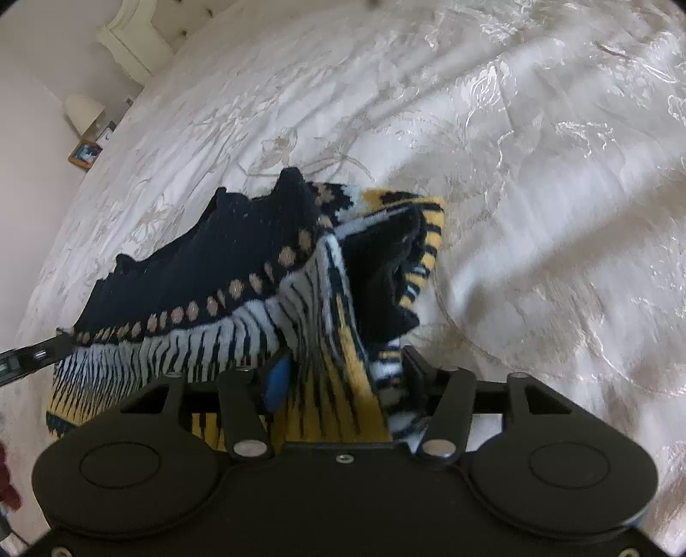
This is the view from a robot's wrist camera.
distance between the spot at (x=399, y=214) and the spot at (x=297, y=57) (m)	0.39
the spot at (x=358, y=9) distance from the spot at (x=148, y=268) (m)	0.52
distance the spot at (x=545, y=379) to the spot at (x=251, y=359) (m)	0.14
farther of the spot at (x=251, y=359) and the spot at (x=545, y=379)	spot at (x=251, y=359)
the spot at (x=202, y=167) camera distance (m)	0.31
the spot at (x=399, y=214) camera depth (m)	0.14
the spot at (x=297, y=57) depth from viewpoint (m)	0.38
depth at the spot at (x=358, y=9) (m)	0.41
